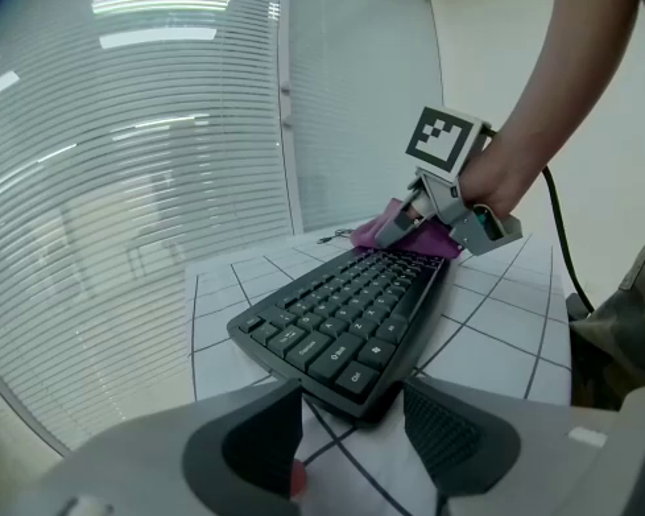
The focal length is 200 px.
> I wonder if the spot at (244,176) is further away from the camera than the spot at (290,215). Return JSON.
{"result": false}
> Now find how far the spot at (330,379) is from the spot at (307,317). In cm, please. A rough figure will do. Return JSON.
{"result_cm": 6}
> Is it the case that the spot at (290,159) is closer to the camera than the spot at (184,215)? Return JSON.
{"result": false}
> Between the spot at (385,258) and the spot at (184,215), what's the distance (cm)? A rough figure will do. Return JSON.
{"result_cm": 50}
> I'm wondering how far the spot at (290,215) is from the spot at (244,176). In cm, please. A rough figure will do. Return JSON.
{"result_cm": 18}
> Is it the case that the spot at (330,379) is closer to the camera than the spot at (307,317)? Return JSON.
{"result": true}
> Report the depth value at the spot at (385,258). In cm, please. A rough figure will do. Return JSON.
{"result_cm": 26}
